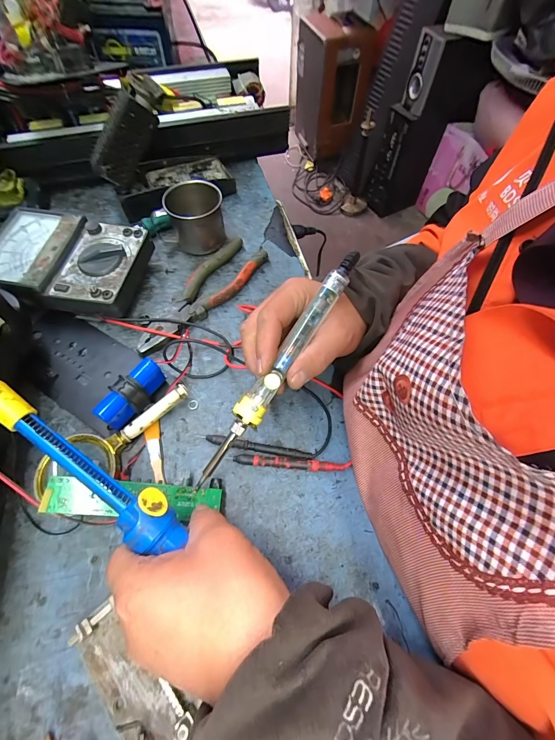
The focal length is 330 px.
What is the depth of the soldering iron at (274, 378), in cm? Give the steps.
Edge pixels: (345, 257), (197, 490)
Physical span across the view ≈ 22.8 cm
Span in the image = √((345 - 197)² + (490 - 257)²) = 276 px
Depth = focal length · physical span / span in the image = 330 · 22.8 / 276 = 27.3 cm
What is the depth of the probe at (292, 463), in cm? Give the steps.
Edge pixels: (233, 459), (350, 468)
Physical span across the view ≈ 10.9 cm
Span in the image = √((350 - 233)² + (468 - 459)²) = 117 px
Depth = focal length · physical span / span in the image = 330 · 10.9 / 117 = 30.7 cm
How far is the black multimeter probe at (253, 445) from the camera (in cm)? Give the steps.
Edge pixels: (205, 437), (314, 457)
Physical span across the view ≈ 10.5 cm
Span in the image = √((314 - 205)² + (457 - 437)²) = 111 px
Depth = focal length · physical span / span in the image = 330 · 10.5 / 111 = 31.2 cm
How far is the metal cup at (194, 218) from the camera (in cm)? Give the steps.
Edge pixels: (194, 180), (194, 256)
Physical span across the view ≈ 9.5 cm
Span in the image = 256 - 180 = 76 px
Depth = focal length · physical span / span in the image = 330 · 9.5 / 76 = 41.2 cm
